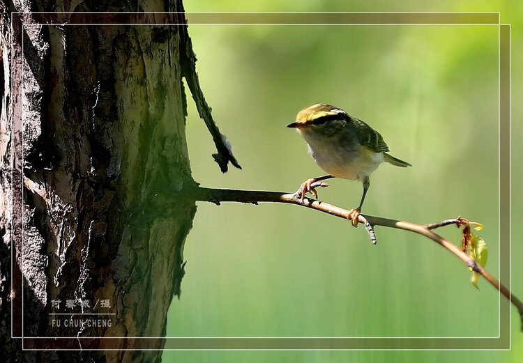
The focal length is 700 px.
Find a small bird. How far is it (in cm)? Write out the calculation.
Pixel: (342, 149)
Endpoints: (304, 109), (369, 184)
Span in pixels = √((369 - 304)² + (184 - 109)²) = 99 px
Actual span ≈ 6.4 cm
Depth = focal length · actual span / span in pixels = 700 · 6.4 / 99 = 45.3 cm
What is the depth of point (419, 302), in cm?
43.5
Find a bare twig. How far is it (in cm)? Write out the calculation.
Pixel: (201, 102)
Endpoints: (179, 14), (226, 170)
Span in pixels = √((226 - 179)² + (170 - 14)²) = 163 px
Actual span ≈ 10.5 cm
Depth = focal length · actual span / span in pixels = 700 · 10.5 / 163 = 45.1 cm
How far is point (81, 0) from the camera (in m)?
0.406
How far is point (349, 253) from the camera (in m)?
0.435
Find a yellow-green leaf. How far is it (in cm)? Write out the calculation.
Pixel: (478, 256)
Endpoints: (476, 288), (480, 237)
Span in pixels = √((480 - 476)² + (288 - 237)²) = 51 px
Actual span ≈ 2.9 cm
Depth = focal length · actual span / span in pixels = 700 · 2.9 / 51 = 39.8 cm
